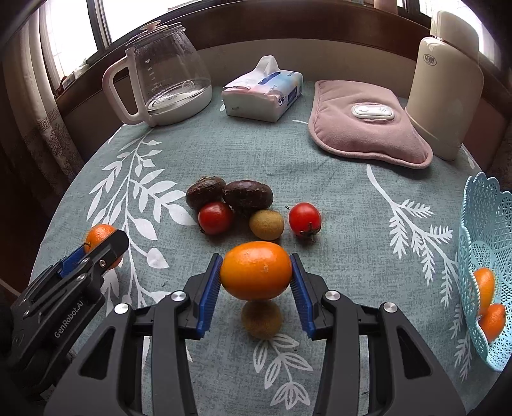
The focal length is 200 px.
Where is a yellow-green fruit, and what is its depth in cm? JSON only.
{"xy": [266, 224], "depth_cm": 14.8}
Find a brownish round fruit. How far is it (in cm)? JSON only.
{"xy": [262, 320], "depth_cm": 10.7}
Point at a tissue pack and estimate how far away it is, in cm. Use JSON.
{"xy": [262, 93], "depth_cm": 23.7}
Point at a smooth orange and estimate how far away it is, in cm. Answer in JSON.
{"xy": [256, 270], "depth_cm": 9.7}
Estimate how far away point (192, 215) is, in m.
0.19
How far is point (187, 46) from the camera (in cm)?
24.5
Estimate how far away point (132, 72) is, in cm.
22.7
